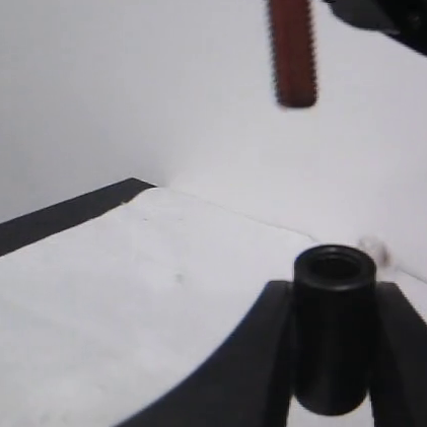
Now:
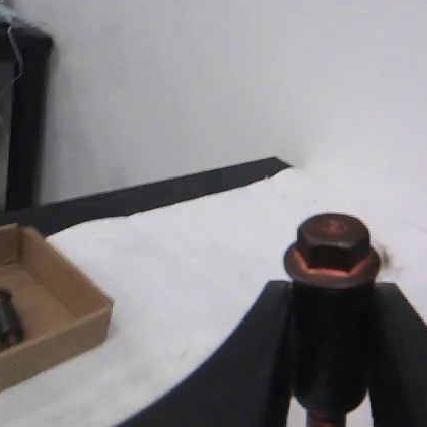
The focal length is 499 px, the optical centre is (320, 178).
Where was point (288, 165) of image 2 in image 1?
[149, 185]
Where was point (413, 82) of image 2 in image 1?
[262, 88]
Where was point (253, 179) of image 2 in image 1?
[110, 205]
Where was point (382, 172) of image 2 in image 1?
[247, 180]
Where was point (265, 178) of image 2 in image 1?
[123, 202]
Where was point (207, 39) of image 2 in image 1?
[34, 61]
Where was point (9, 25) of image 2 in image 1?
out of view
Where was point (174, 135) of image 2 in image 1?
[13, 170]
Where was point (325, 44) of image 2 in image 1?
[167, 57]
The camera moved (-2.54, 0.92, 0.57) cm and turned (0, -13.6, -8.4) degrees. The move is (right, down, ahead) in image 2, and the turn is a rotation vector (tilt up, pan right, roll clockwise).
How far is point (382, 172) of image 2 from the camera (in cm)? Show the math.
Match in image 1: (247, 180)
Lens distortion: small
With the camera's turn undone = (247, 180) rotated by (0, 13.6, 8.4) degrees = (366, 178)
Disparity in x = 366 - 382 = -16 px
Pixels from centre = 366 - 320 = 46 px
Depth = (focal length × move right - pixels from centre × move ahead) / disparity = (499 × (-2.54) - 46 × 0.57) / (-16) = (-1267.46 - 26.22) / (-16) = -1293.68 / (-16) = 80.9 cm
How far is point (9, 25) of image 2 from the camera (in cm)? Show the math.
Match in image 1: out of view, so can't triangulate
Depth by eye ≈ 124.2 cm
